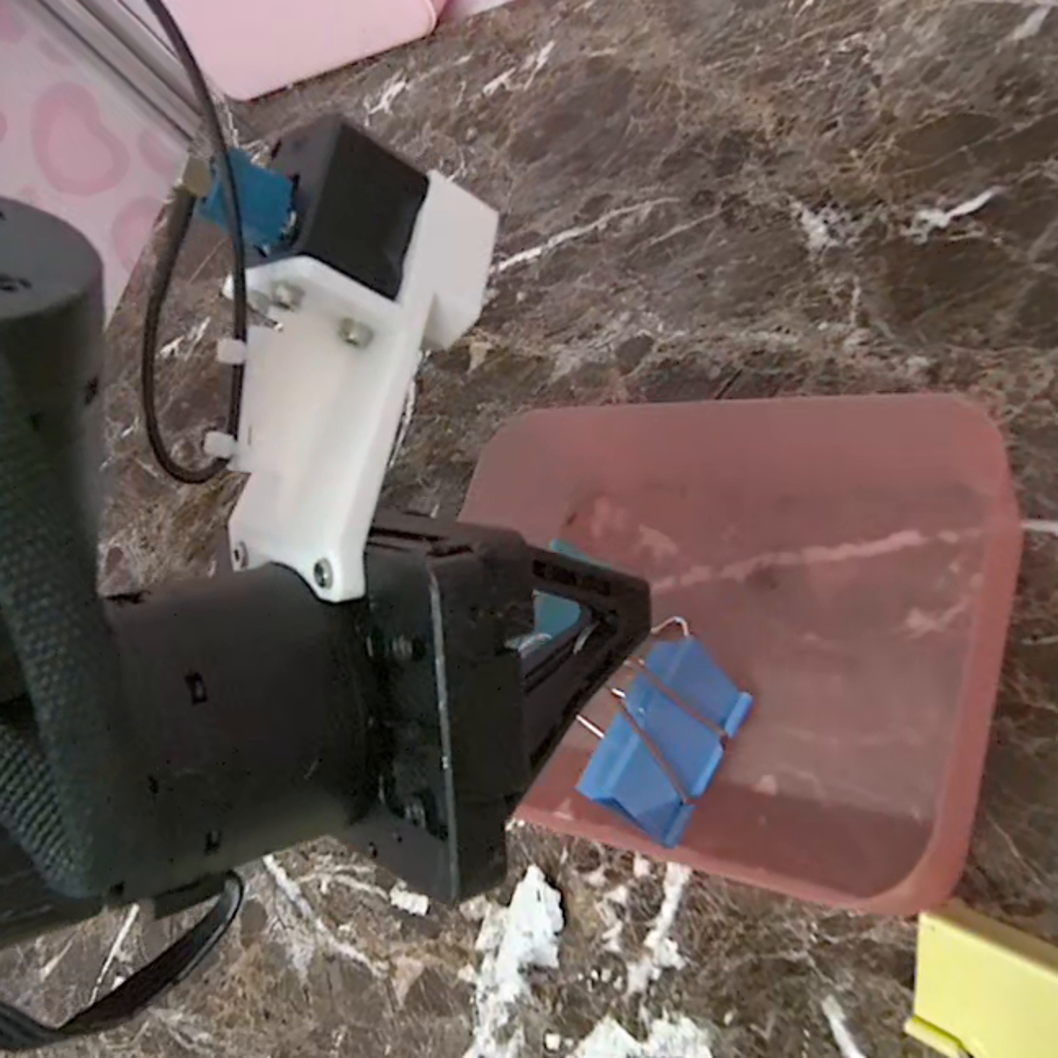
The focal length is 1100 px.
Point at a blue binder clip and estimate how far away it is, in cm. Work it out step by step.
Position in the image: (661, 753)
Endpoints: (613, 808), (710, 656)
Size in the image = √((710 − 613)² + (808 − 656)²) = 180 px
Physical size ≈ 5.3 cm
Distance from the camera = focal length × physical size ÷ size in the image = 1100 × 5.3 ÷ 180 = 32.4 cm
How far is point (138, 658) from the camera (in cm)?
20.1
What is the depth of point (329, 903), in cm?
41.5
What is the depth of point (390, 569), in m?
0.217
